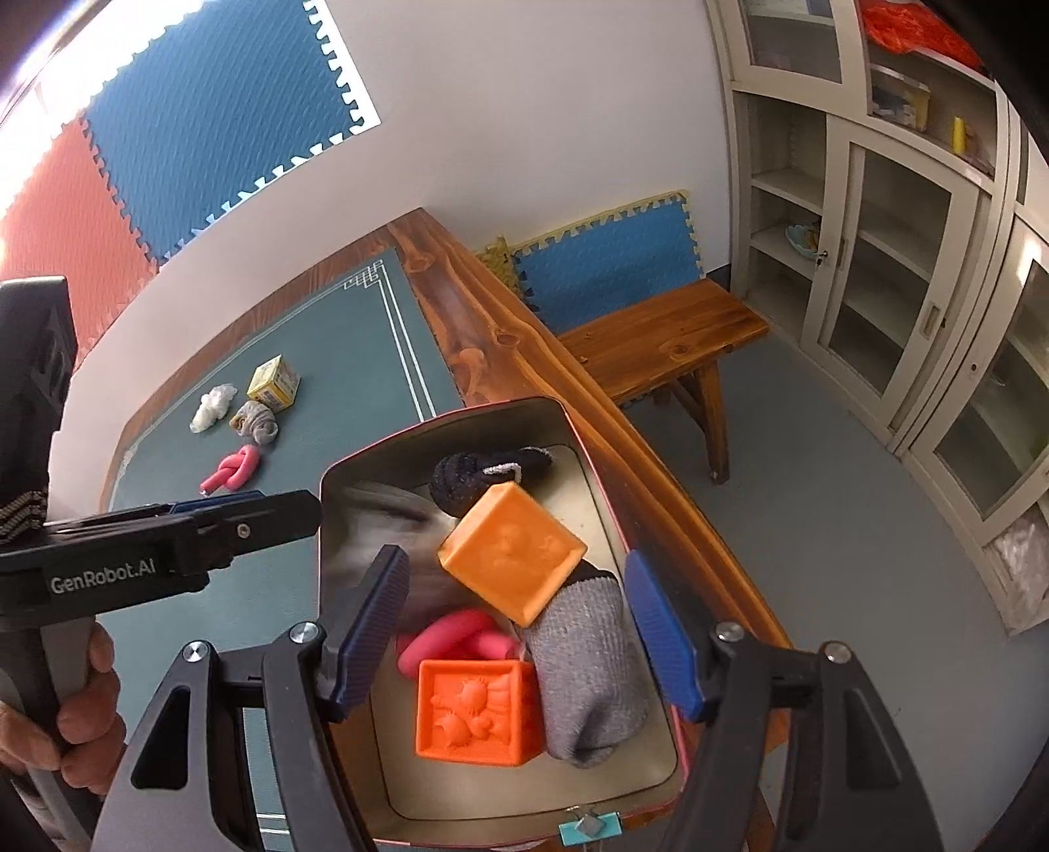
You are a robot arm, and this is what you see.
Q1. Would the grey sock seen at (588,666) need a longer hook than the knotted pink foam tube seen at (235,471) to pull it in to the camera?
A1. no

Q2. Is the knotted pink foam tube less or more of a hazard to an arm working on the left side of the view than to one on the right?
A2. more

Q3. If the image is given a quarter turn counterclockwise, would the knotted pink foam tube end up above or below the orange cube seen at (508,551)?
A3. below

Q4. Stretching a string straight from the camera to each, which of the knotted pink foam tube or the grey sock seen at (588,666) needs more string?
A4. the knotted pink foam tube

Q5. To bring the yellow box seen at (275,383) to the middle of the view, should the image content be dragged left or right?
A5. right

